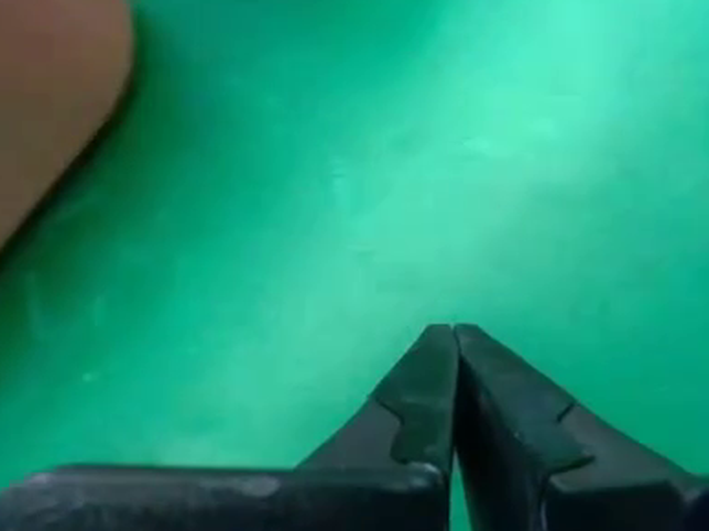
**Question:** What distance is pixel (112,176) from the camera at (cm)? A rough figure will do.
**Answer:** 18 cm.

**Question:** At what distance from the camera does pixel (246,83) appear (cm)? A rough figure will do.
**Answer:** 18 cm.

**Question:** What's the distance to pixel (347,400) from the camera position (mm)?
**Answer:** 162 mm.

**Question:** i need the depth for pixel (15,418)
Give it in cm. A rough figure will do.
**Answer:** 17 cm.

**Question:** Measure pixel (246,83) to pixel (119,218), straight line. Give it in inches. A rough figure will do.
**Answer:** 2 in.

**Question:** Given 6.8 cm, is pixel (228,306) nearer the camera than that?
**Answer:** No.

